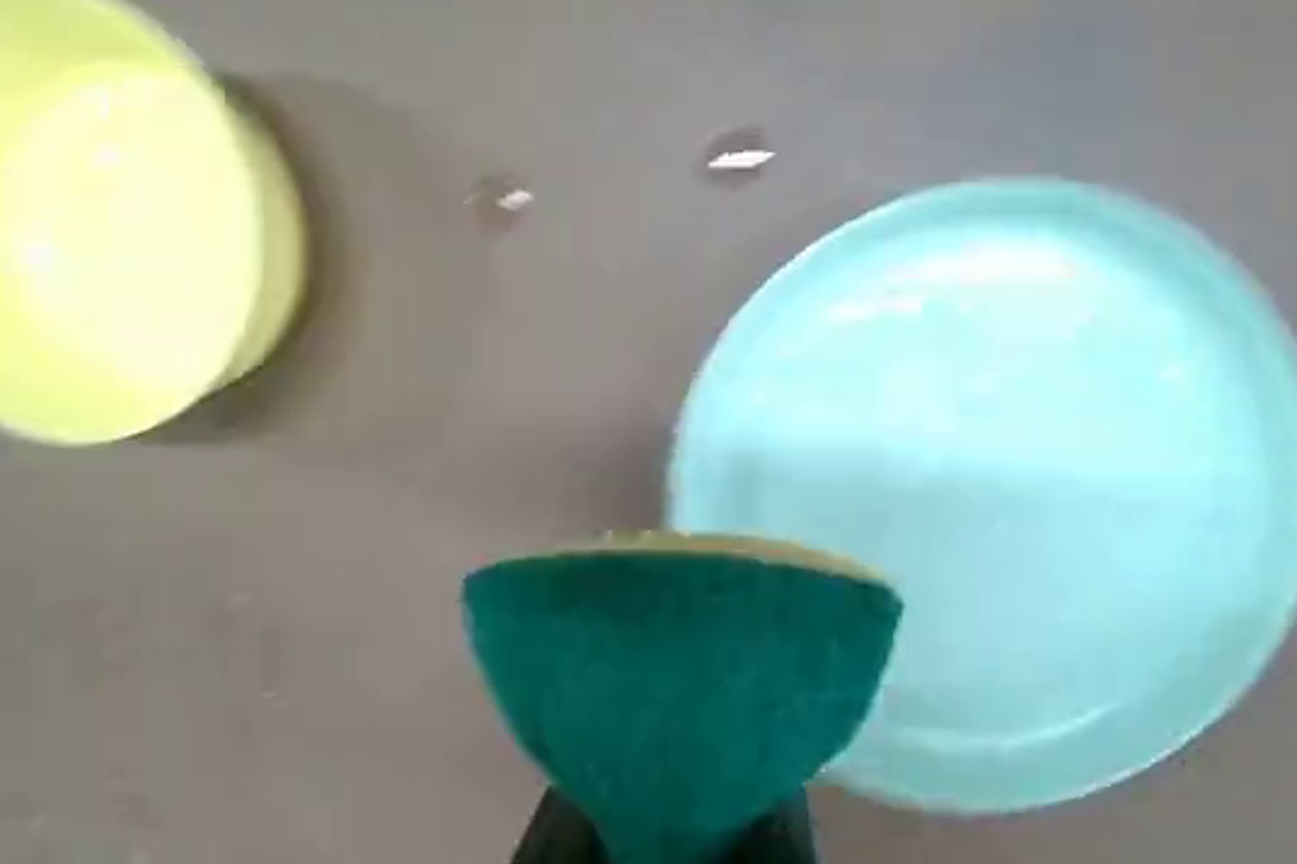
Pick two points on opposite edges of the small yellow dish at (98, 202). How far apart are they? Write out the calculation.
True size ≈ 11.2 cm
Edge pixels: (130, 3), (130, 436)
Apparent size = 436 − 3 = 433 px
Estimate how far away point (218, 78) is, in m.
0.282
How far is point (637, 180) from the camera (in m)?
0.277
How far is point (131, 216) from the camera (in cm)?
28.6
